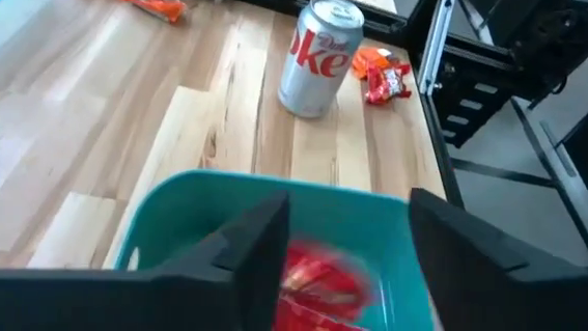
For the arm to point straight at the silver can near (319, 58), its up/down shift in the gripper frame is 1.0in up.
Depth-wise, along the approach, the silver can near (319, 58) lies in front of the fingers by 9.4in.
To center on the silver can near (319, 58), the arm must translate left.
